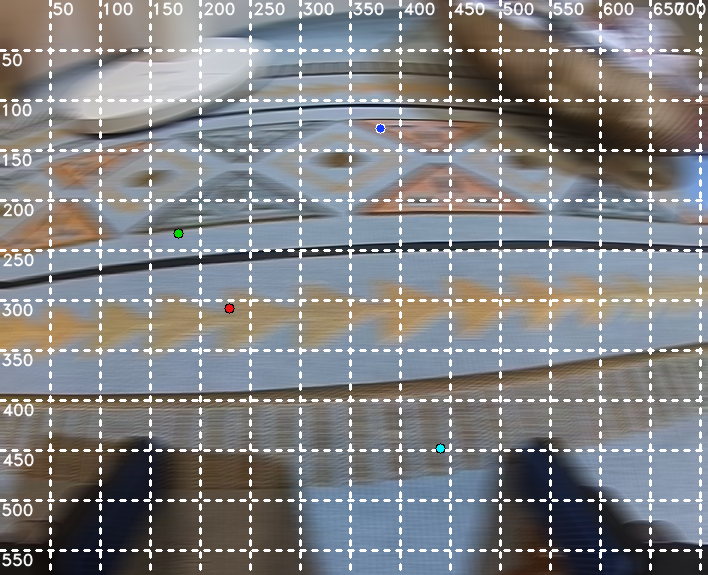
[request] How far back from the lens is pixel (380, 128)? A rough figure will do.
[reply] Approximately 0.22 meters.
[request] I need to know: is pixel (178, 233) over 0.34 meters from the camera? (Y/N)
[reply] N.
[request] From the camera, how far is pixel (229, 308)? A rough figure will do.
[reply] Approximately 0.13 meters.
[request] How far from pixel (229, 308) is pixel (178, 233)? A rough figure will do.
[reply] Approximately 0.05 meters.
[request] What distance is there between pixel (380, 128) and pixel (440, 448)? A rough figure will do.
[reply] Approximately 0.17 meters.
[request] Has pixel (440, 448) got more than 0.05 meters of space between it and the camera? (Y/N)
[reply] Y.
